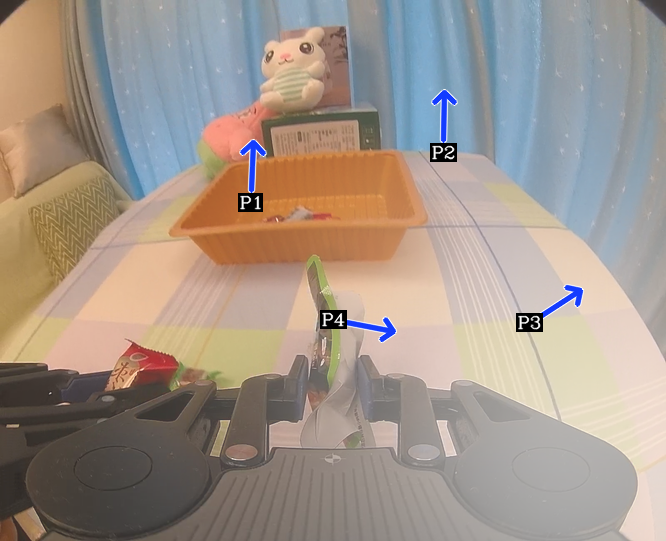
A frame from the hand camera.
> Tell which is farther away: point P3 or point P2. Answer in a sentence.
That would be point P2.
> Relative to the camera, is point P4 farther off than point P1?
No
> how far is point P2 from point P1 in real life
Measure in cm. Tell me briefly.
Estimated: 52.9 centimeters.
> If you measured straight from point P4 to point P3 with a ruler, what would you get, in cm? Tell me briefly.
Straight line: 22.9 centimeters.
